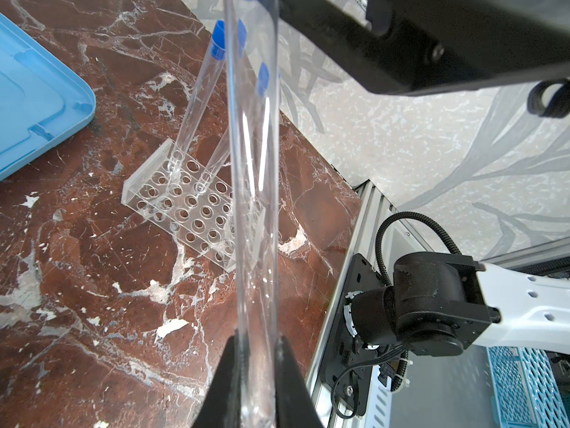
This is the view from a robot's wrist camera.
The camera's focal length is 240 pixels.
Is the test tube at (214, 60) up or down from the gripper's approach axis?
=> Up.
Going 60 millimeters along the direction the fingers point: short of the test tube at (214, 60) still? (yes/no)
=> Yes.
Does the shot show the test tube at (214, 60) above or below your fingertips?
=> Above.
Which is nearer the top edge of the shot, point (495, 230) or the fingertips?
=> Point (495, 230).
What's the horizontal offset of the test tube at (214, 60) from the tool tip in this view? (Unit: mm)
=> 31 millimeters left.
